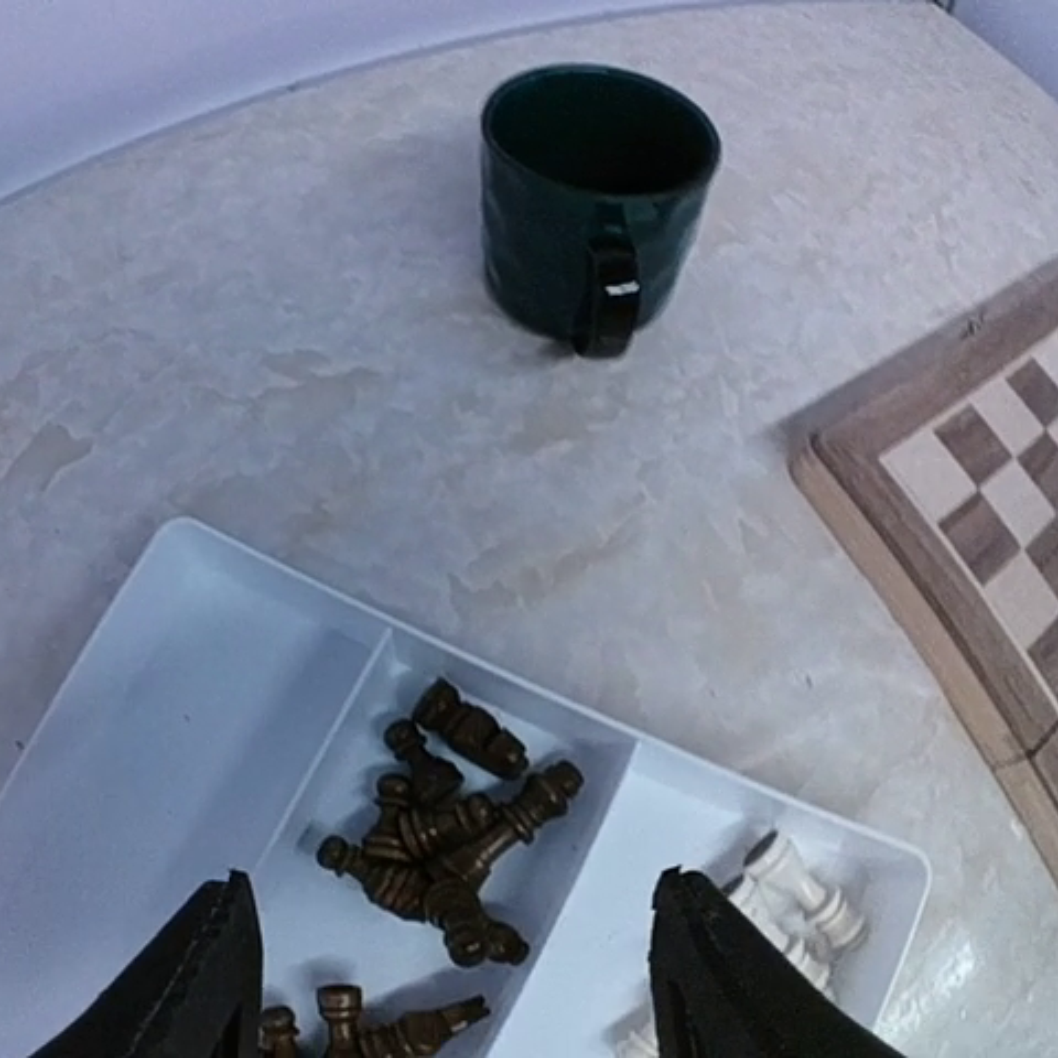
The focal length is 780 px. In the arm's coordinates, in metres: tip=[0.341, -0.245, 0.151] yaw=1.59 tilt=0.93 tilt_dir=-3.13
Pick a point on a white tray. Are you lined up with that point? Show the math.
White tray: pixel (208, 739)
Spot straight below the gripper: (451, 906)
Error right in the image ≈ -0.079 m
Error up in the image ≈ 0.053 m
Image right, in the arm's axes = (cos(yaw), sin(yaw)) = (cos(1.59), sin(1.59)) = (-0.019, 1.000)
Image up, in the arm's axes = (-sin(yaw), cos(yaw)) = (-1.000, -0.019)
Move = error right · image right + error up · image up = -0.079 · (-0.019, 1.000) + 0.053 · (-1.000, -0.019) = (-0.051, -0.080) m
Goal = tip + move = (0.341, -0.245) + (-0.051, -0.080) = (0.290, -0.325) m
Length of the move = √((-0.051)² + (-0.080)²) = 0.095 m
Lined up (within 0.02 m)? 0.095 ≥ 0.02, so no
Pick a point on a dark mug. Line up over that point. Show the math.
Dark mug: pixel (600, 155)
Spot straight below the gripper: (451, 906)
Error right in the image ≈ 0.069 m
Error up in the image ≈ 0.277 m
Image right, in the arm's axes = (cos(yaw), sin(yaw)) = (cos(1.59), sin(1.59)) = (-0.019, 1.000)
Image up, in the arm's axes = (-sin(yaw), cos(yaw)) = (-1.000, -0.019)
Move = error right · image right + error up · image up = 0.069 · (-0.019, 1.000) + 0.277 · (-1.000, -0.019) = (-0.278, 0.064) m
Goal = tip + move = (0.341, -0.245) + (-0.278, 0.064) = (0.063, -0.181) m
Length of the move = √((-0.278)² + 0.064²) = 0.285 m
Lined up to begin with (within 0.02 m)? 0.285 ≥ 0.02, so no
